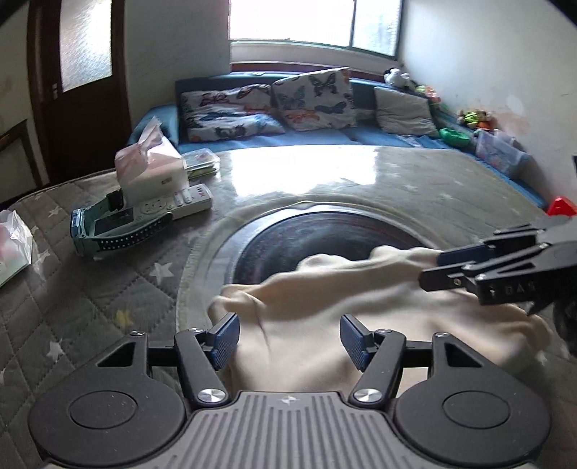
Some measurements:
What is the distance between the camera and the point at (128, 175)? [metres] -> 0.27 m
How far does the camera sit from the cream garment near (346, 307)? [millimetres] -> 188 mm
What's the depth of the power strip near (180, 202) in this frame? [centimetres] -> 28 cm
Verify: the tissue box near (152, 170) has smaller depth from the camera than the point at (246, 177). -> yes
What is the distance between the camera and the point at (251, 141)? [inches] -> 54 in
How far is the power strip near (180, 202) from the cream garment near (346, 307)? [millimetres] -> 215 mm
